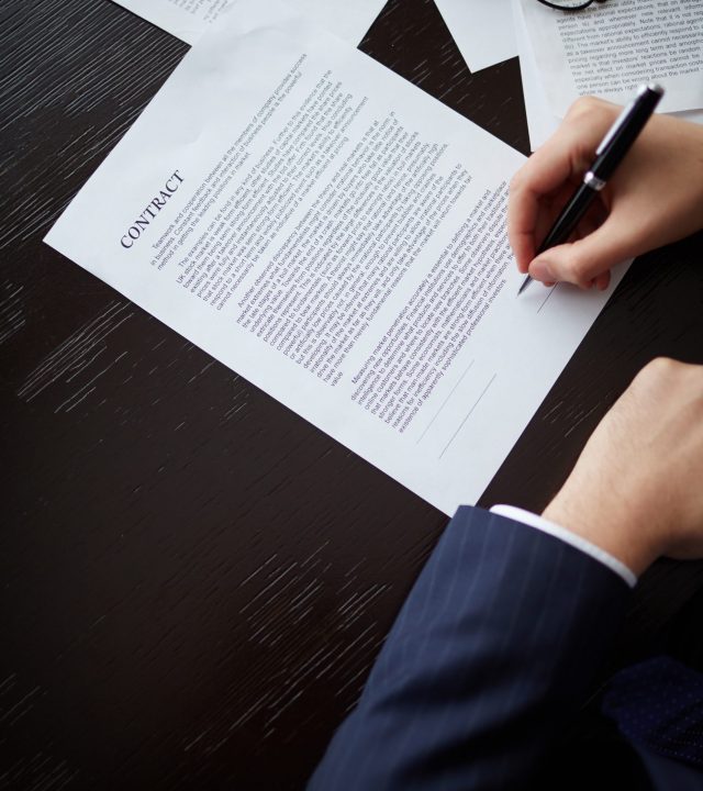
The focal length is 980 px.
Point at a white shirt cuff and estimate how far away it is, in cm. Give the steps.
Location: (567, 539)
Edge pixels: (493, 505), (636, 577)
Size in the image = √((636 − 493)² + (577 − 505)²) = 160 px
Real size ≈ 8.4 cm
Distance = focal length × real size ÷ size in the image = 980 × 8.4 ÷ 160 = 51.5 cm
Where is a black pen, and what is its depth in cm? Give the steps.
Location: (603, 166)
Edge pixels: (517, 293), (656, 85)
Size in the image = √((656 − 517)² + (293 − 85)²) = 250 px
Real size ≈ 13.2 cm
Distance = focal length × real size ÷ size in the image = 980 × 13.2 ÷ 250 = 51.7 cm
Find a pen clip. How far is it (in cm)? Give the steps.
Location: (614, 129)
Edge pixels: (595, 155), (633, 101)
Size in the image = √((633 − 595)² + (155 − 101)²) = 66 px
Real size ≈ 3.4 cm
Distance = focal length × real size ÷ size in the image = 980 × 3.4 ÷ 66 = 50.5 cm
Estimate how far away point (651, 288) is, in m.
0.571
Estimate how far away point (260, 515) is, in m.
0.567
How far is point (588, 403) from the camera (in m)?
0.566
